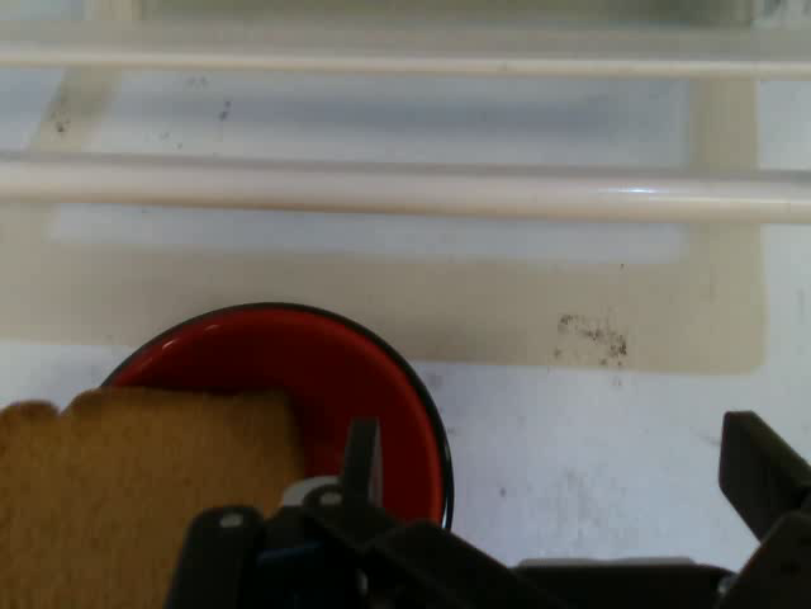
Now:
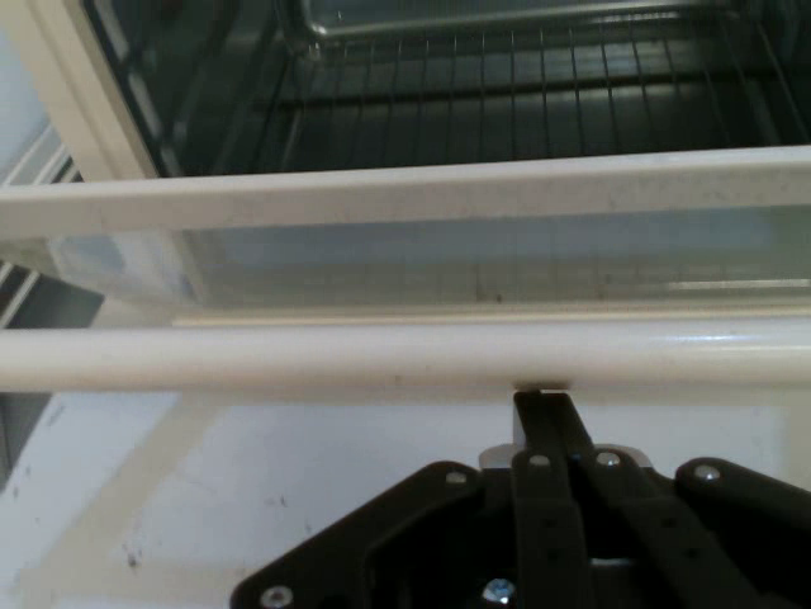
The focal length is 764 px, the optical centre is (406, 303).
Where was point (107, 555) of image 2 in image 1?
[36, 128]
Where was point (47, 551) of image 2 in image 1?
out of view
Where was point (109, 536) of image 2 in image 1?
[38, 113]
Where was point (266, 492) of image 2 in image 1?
[187, 81]
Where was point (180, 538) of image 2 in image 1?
[106, 116]
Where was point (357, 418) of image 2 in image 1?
[276, 20]
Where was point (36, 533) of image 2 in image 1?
out of view
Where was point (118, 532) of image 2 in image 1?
[46, 110]
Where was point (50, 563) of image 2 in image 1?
out of view
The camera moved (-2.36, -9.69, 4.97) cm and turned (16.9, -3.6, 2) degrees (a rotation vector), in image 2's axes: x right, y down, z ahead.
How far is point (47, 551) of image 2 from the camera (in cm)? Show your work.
Match in image 1: out of view, so can't triangulate
Depth ≈ 43.4 cm
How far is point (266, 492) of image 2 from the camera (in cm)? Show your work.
Match in image 1: (187, 81)
Lens distortion: small
Without the rotation = (187, 81) rotated by (-16.9, 3.6, -2) degrees = (242, 320)
Parallax in y = 320 - 492 = -172 px
Pixels from centre = 320 - 303 = 17 px
Depth = (focal length × move down - pixels from centre × move ahead) / parallax = (764 × (-9.69) - 17 × 4.97) / (-172) = (-7403.16 - 84.49) / (-172) = -7487.65 / (-172) = 43.5 cm
